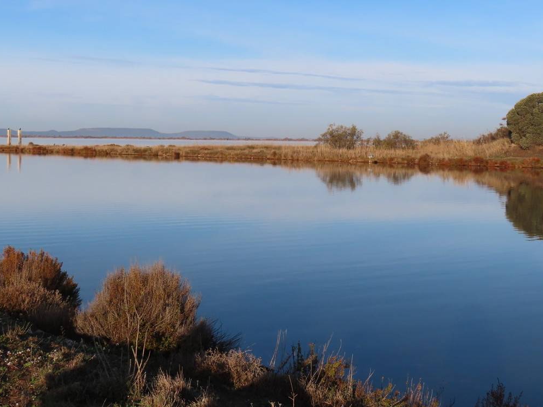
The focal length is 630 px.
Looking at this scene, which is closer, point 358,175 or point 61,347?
point 61,347

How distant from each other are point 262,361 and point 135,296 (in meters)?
1.46

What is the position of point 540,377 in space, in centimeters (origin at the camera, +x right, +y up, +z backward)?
(259, -168, -613)

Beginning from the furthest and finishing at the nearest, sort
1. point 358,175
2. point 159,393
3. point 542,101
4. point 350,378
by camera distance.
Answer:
1. point 542,101
2. point 358,175
3. point 350,378
4. point 159,393

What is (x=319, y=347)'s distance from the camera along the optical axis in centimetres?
661

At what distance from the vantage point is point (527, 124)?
44.3 m

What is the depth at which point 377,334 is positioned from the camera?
7.22 m

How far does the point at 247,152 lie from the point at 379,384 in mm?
47657

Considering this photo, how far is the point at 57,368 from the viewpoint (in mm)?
4737

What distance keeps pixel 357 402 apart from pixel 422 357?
1728mm

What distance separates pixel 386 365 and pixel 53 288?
4.33 meters

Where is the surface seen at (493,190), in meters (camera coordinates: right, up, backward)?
(8.77, 0.52, -25.06)

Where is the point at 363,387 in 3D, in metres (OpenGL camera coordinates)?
(0.76, -1.53, -5.25)

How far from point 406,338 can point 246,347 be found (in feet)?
6.01

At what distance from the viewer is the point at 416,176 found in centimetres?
3231

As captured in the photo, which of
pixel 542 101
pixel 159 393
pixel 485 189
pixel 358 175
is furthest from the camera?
pixel 542 101

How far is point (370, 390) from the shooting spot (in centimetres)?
534

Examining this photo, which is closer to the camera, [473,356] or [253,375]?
[253,375]

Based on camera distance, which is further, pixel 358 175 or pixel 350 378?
pixel 358 175

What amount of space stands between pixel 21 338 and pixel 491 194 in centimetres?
2072

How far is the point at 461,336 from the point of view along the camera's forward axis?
7.24 metres

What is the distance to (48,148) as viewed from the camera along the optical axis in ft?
189

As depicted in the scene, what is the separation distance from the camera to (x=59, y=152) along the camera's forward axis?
56.1m
